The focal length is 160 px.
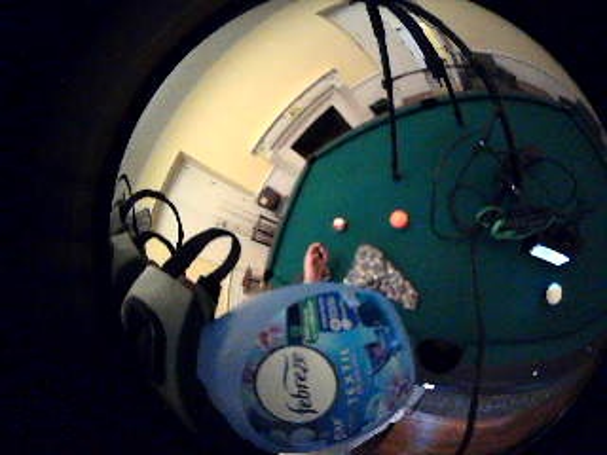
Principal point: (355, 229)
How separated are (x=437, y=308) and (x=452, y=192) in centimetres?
34.7

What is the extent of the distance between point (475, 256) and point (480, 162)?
0.33m

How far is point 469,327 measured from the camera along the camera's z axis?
0.815ft

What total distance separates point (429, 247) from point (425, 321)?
20.3cm

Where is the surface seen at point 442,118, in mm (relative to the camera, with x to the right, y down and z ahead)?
(433, -553, 561)

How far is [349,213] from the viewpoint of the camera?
68.4 centimetres

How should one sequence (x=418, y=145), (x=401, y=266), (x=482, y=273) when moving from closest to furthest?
(x=482, y=273) < (x=401, y=266) < (x=418, y=145)

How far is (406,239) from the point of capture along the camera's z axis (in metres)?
0.46

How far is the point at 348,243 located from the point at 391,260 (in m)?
0.20

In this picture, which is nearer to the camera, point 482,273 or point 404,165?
point 482,273

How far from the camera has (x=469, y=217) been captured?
363 mm

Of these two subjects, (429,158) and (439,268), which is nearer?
(439,268)

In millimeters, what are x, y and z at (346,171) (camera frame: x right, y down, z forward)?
(-58, -340, 873)

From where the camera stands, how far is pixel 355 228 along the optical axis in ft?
2.03

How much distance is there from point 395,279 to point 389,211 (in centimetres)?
24.8

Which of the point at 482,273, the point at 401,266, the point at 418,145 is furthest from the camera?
the point at 418,145

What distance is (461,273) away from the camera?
12.62 inches

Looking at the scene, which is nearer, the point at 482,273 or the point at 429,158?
the point at 482,273

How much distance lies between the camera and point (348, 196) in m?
0.75

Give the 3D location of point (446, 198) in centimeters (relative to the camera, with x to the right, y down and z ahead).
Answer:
(28.6, -9.9, 43.1)

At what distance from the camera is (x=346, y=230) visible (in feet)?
2.13

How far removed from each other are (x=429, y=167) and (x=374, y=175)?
262 mm

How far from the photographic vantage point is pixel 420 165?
0.55 m
